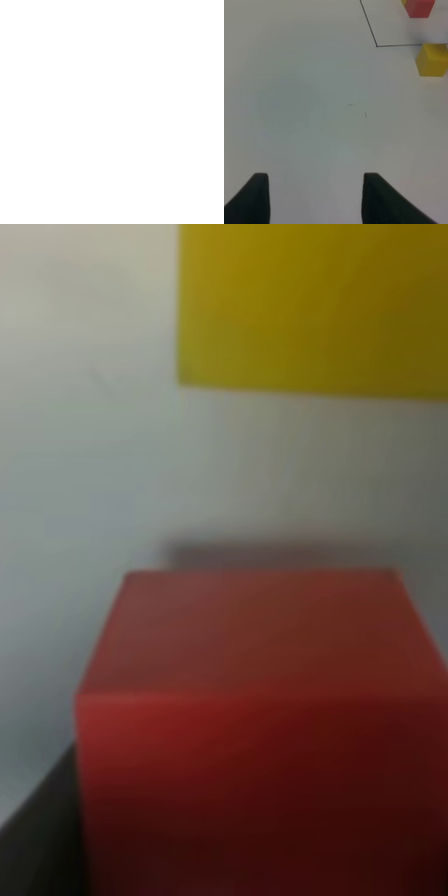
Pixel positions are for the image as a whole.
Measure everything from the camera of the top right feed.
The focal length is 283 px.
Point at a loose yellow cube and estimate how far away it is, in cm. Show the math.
Position in the image: (434, 59)
Edges: (433, 76), (434, 43)
Size in pixels = √((434 - 433)² + (76 - 43)²) = 33 px
Actual size ≈ 4.6 cm
Distance = focal length · actual size / size in pixels = 283 · 4.6 / 33 = 39.4 cm
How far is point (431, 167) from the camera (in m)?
0.310
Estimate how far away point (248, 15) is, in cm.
50.1
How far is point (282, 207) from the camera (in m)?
0.277
